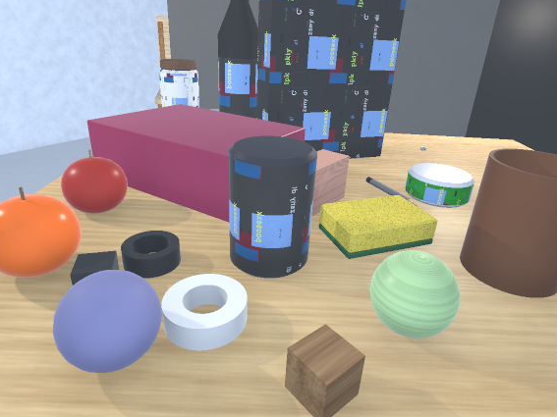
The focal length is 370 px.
farther from lens, the surface at (400, 172) or the block at (323, 372):
The surface at (400, 172).
camera depth of the sponge at (376, 226):
36.4 centimetres.
proximity winner the surface at (464, 291) vs the surface at (91, 311):
The surface at (91, 311).
camera distance the surface at (247, 1) minus the surface at (161, 197):
15.4 centimetres.
real distance the block at (323, 372) to the sponge at (376, 226):
18.9 centimetres.
the surface at (234, 125) depth estimate:
50.7 centimetres.
